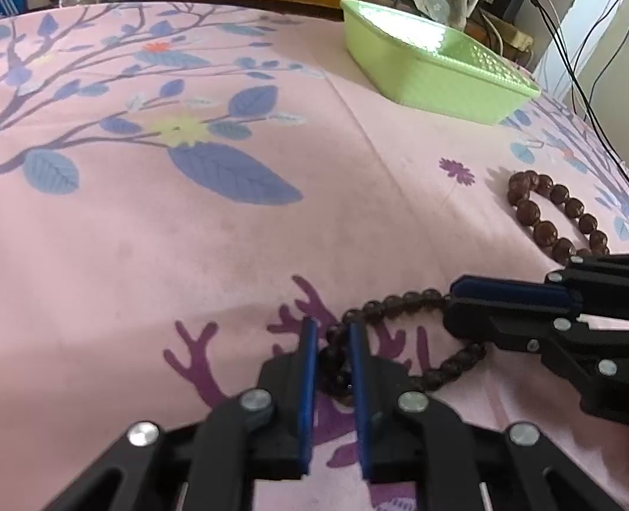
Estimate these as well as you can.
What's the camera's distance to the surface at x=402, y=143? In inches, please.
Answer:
8.9 inches.
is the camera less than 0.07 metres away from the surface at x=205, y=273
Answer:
Nope.
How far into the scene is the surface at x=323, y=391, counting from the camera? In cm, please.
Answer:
11.7 centimetres.
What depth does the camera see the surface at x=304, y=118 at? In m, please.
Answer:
0.216 metres.
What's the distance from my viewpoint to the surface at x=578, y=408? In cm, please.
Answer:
13.1 centimetres.
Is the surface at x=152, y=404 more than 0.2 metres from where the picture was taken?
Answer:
Nope.
